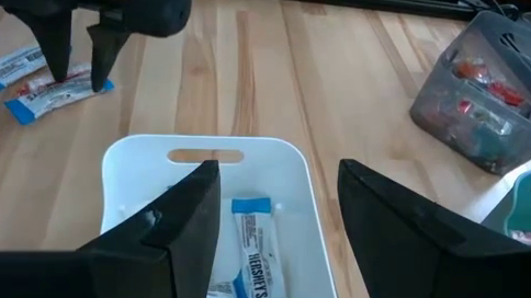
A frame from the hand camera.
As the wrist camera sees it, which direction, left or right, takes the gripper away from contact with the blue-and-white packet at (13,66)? right
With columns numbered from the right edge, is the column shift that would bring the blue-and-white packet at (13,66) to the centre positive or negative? negative
